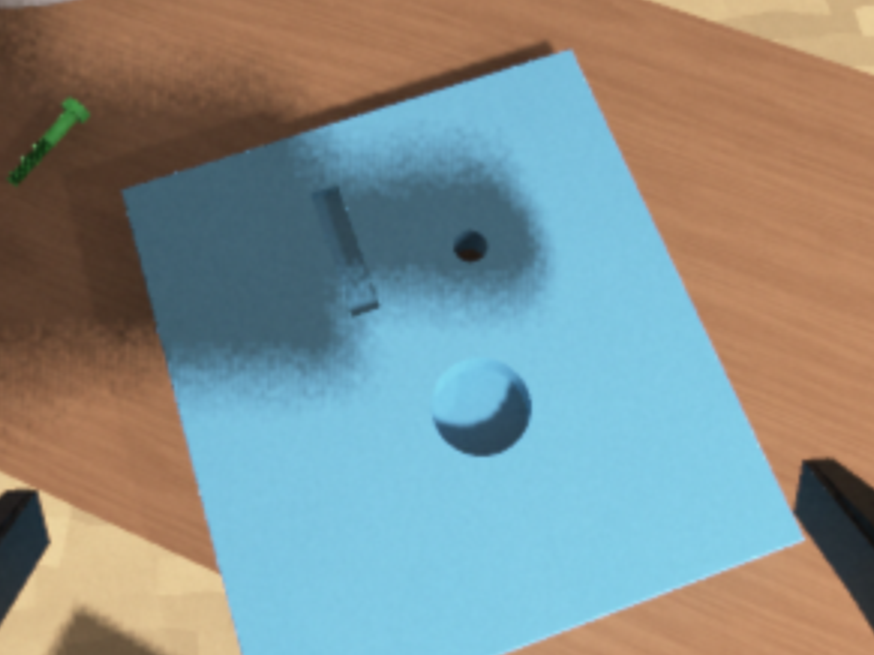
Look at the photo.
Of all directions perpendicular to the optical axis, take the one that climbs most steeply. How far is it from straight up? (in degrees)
72
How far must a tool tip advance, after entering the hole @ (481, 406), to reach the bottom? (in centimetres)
1.2
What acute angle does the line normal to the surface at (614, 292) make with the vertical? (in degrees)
0
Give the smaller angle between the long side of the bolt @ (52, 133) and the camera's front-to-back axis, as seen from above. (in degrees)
35
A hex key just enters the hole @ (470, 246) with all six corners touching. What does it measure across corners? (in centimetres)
0.9
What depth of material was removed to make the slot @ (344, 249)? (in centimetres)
0.4
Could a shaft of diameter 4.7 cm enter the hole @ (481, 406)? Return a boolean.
false
